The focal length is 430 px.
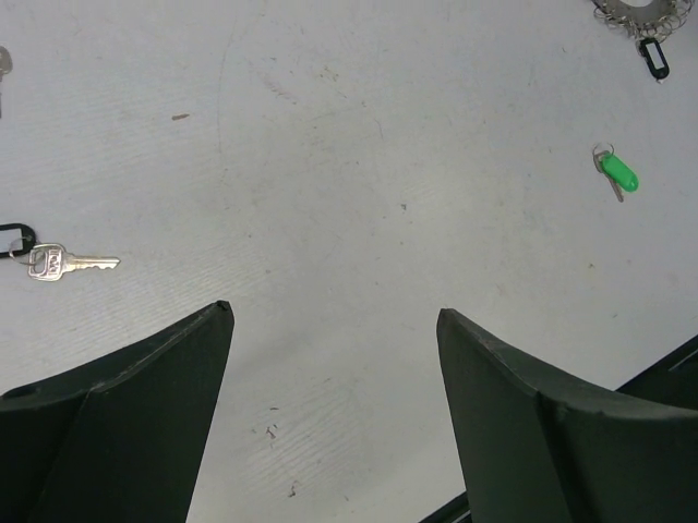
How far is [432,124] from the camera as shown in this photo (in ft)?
1.227

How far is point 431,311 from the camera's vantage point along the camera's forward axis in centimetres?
34.3

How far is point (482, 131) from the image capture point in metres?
0.387

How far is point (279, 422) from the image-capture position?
298mm

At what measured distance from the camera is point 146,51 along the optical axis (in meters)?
0.318

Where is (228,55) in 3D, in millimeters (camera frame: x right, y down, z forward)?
(-93, -167, 335)

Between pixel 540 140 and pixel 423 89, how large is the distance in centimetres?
12.3

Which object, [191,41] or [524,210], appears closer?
[191,41]

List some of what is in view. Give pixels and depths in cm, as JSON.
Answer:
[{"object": "black tag", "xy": [23, 233], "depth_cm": 27.5}]

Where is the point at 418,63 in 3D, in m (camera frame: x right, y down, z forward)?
(0.064, -0.181, 0.381)

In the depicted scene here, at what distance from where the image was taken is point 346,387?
1.032ft

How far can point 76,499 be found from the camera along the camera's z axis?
0.070 meters

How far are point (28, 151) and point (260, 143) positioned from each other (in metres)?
0.155

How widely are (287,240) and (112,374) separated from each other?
0.240 metres

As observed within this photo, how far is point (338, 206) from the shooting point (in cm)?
33.7

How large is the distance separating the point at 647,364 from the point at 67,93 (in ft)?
1.732

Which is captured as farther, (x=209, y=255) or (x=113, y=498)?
(x=209, y=255)

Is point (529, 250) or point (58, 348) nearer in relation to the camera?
point (58, 348)
